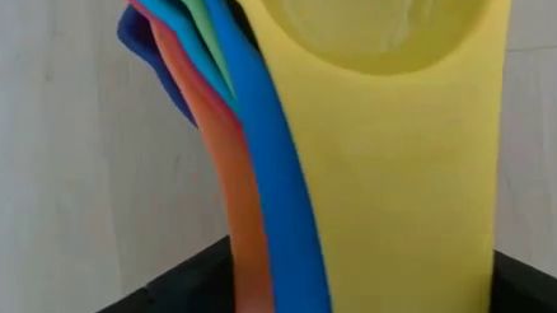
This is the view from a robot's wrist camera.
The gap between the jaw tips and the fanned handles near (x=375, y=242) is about 0.031 m.
